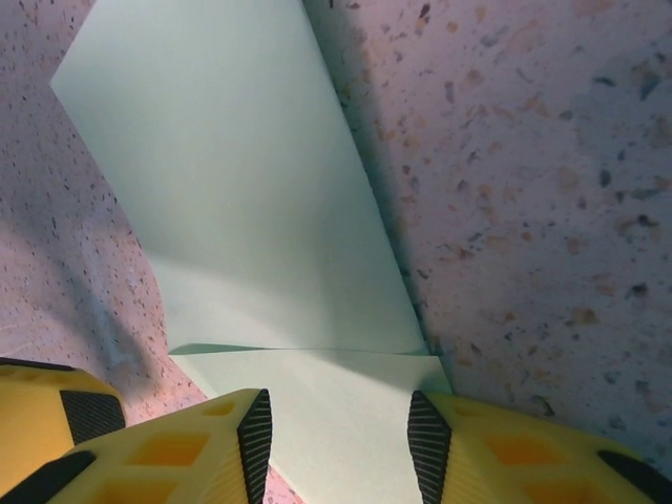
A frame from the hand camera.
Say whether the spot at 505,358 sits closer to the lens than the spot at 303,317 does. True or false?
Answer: true
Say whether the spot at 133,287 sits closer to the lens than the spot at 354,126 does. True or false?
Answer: false
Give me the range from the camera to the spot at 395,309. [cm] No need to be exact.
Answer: Approximately 9 centimetres.
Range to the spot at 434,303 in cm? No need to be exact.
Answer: It's roughly 8 centimetres from the lens.
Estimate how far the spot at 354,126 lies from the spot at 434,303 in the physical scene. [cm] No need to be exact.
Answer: Roughly 4 centimetres.
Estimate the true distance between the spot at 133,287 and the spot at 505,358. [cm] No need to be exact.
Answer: I'd say 14 centimetres.
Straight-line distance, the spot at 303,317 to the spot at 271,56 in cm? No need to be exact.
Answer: It's about 6 centimetres.
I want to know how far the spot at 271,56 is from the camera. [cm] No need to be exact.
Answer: 9 centimetres.
